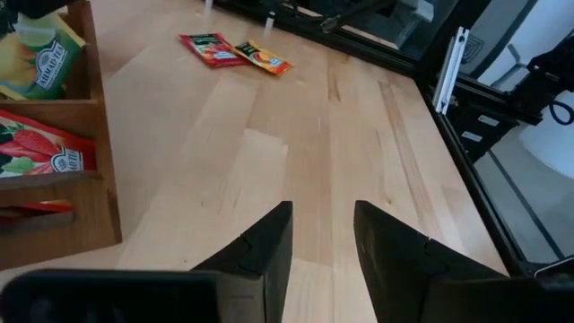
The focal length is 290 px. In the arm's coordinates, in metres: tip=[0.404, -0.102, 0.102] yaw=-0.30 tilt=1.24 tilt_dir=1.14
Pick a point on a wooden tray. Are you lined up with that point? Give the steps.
Wooden tray: at (52, 236)
Going straight down, the gripper lands at: (244, 321)
Gap right in the picture ~ -0.110 m
Gap up in the picture ~ 0.017 m
Picture right, in the arm's axes = (cos(yaw), sin(yaw)) = (cos(-0.30), sin(-0.30)) = (0.955, -0.296)
Picture up, in the arm's axes = (-sin(yaw), cos(yaw)) = (0.296, 0.955)
Move = gap right * picture right + gap up * picture up = -0.110 * (0.955, -0.296) + 0.017 * (0.296, 0.955) = (-0.100, 0.049) m
Goal = tip + move = (0.404, -0.102) + (-0.100, 0.049) = (0.304, -0.053) m
Distance to move = sqrt((-0.100)**2 + 0.049**2) = 0.111 m
Lined up (within 0.02 m)? 0.111 >= 0.02, so no
